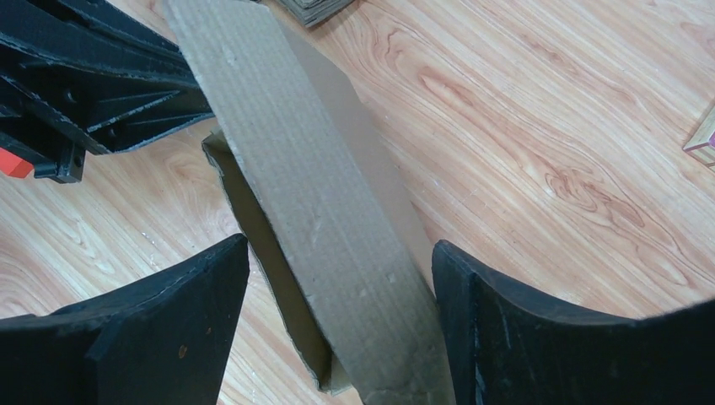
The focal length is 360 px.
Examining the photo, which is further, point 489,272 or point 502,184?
point 502,184

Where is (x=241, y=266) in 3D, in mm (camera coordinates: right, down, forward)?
(-43, 25, 137)

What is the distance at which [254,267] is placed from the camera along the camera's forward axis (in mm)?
274

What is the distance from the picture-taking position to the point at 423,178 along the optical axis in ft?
0.924

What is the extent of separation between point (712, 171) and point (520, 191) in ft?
0.500

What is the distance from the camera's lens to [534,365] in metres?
0.063

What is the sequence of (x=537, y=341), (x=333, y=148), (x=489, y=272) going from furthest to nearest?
(x=333, y=148) > (x=489, y=272) > (x=537, y=341)

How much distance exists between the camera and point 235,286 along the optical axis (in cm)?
13.0

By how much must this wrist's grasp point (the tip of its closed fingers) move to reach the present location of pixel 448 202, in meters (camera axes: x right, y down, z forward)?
(0.079, -0.017, 0.130)

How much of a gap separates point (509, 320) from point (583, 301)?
24.6 cm

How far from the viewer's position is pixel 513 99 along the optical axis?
28.9 centimetres

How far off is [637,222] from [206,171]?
0.336 metres

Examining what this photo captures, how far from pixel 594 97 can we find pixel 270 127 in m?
0.284

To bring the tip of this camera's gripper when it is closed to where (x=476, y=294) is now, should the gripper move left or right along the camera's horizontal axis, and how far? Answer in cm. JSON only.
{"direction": "right", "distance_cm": 3.8}

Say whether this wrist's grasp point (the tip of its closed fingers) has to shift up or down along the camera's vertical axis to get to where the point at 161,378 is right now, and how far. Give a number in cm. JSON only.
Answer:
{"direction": "down", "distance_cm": 2.2}

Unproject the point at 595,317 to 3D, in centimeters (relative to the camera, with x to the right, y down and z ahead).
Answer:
(4.5, 2.2, 6.7)

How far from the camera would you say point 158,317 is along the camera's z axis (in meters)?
0.080

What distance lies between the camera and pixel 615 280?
270mm

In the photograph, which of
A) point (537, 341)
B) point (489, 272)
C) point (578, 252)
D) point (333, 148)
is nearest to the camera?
point (537, 341)

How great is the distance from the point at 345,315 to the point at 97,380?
0.235ft

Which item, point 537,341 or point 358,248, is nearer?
point 537,341

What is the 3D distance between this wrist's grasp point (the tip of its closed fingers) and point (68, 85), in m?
0.137

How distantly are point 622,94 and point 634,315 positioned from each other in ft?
0.568

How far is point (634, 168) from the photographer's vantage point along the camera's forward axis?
0.281 metres

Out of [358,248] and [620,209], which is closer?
[358,248]

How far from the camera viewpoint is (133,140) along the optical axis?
0.192m

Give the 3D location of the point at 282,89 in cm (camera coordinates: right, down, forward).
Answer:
(-2.5, -3.9, 12.7)
